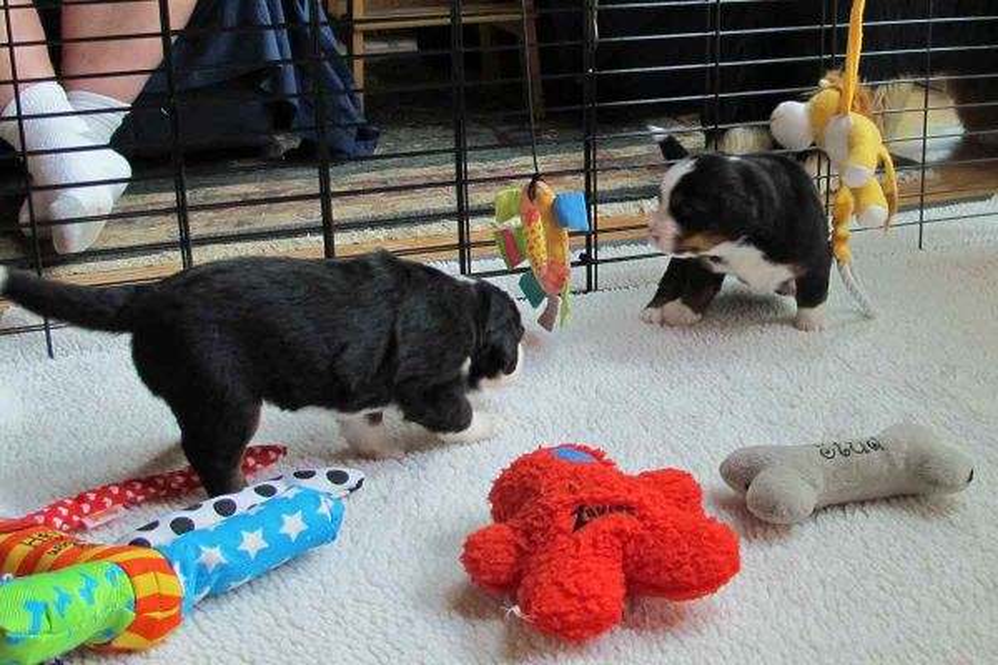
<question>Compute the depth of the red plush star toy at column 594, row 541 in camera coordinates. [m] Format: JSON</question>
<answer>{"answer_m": 1.30}</answer>
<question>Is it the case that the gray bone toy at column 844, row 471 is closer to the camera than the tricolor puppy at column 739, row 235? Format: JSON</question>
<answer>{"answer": true}</answer>
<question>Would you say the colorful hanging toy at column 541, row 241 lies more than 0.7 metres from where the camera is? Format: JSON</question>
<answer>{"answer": true}</answer>
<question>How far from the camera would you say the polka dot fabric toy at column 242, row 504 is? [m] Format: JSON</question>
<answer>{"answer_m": 1.40}</answer>
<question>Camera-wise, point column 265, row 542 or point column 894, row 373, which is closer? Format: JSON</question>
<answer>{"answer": "point column 265, row 542"}</answer>
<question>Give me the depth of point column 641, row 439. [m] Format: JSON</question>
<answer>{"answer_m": 1.58}</answer>
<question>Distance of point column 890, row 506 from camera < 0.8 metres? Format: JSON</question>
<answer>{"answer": false}</answer>
